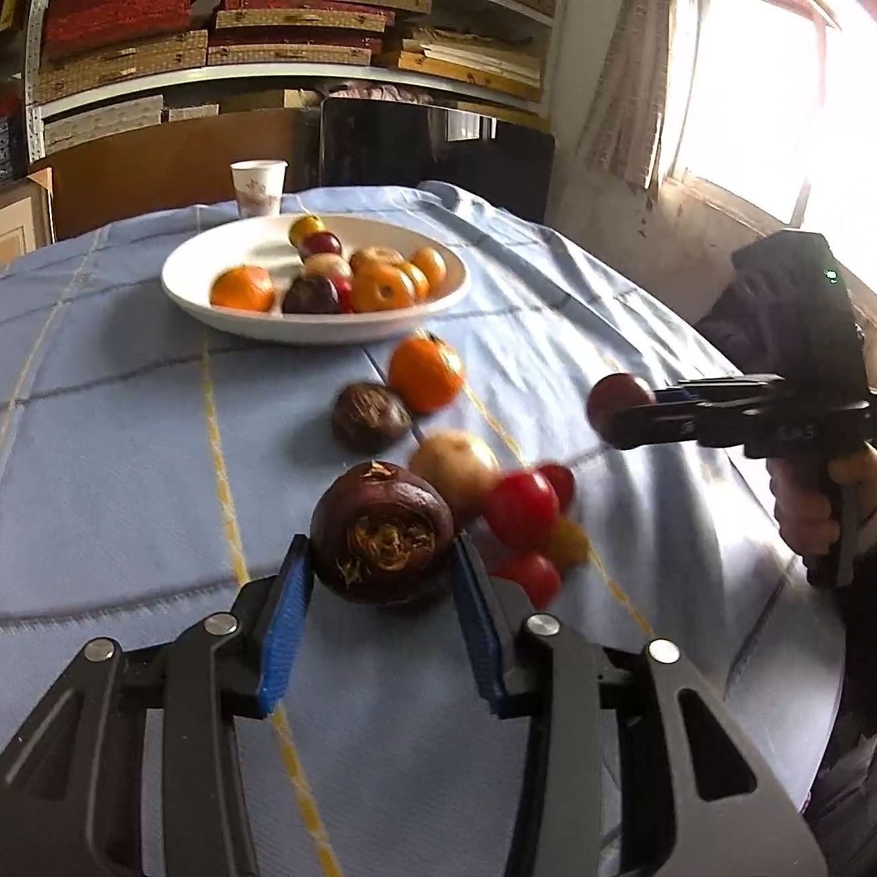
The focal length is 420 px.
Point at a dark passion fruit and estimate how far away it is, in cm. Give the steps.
Position in the image: (372, 417)
Edges: (346, 385), (388, 448)
Size in pixels = √((388 − 346)² + (448 − 385)²) = 76 px
True size ≈ 4.0 cm
Depth = focal length × true size / size in pixels = 420 × 4.0 / 76 = 22.1 cm
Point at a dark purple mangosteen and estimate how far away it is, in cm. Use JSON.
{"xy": [382, 542], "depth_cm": 10.9}
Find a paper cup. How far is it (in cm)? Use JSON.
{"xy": [258, 187], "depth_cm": 43.1}
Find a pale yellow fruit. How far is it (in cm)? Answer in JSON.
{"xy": [454, 468], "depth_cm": 17.1}
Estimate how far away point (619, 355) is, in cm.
32.6
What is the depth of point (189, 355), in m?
0.26
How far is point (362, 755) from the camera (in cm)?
11.3
